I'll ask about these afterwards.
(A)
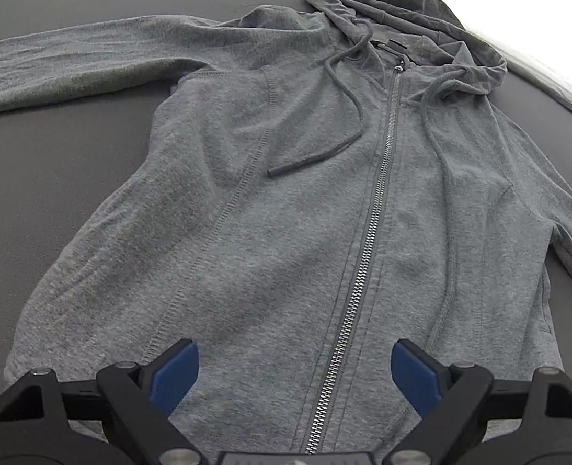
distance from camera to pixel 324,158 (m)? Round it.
roughly 0.29 metres
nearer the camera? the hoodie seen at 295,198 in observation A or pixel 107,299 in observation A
pixel 107,299 in observation A
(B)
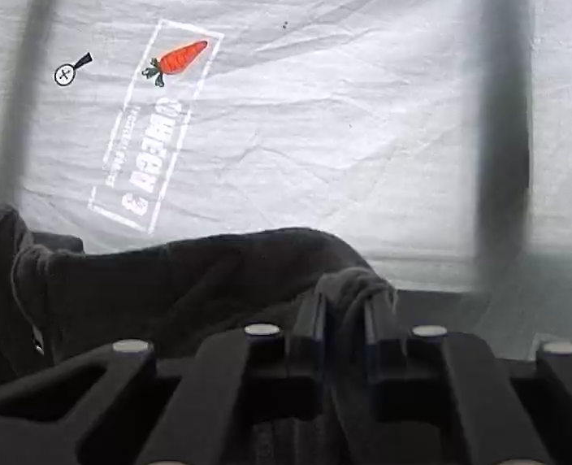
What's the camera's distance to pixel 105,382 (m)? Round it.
roughly 0.08 metres
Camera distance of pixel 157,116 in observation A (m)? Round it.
roughly 0.26 metres
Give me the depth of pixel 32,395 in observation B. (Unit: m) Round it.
roughly 0.08 metres
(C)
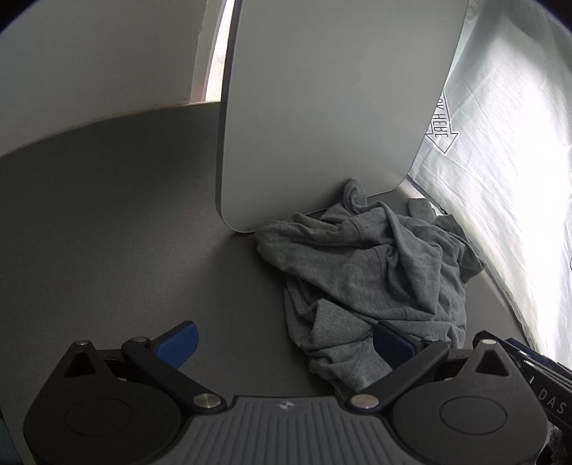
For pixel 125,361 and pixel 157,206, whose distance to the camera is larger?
pixel 157,206
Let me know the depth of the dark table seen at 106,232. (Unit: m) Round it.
roughly 0.26 metres
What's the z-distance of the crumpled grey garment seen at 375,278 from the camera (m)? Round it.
roughly 0.27 metres
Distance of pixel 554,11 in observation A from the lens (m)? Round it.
roughly 0.42 metres
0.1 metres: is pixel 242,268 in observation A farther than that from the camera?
yes
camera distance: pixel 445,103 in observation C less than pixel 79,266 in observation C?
no
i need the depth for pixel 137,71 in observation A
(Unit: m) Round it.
roughly 0.29 metres
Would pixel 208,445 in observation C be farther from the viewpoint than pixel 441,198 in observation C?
no
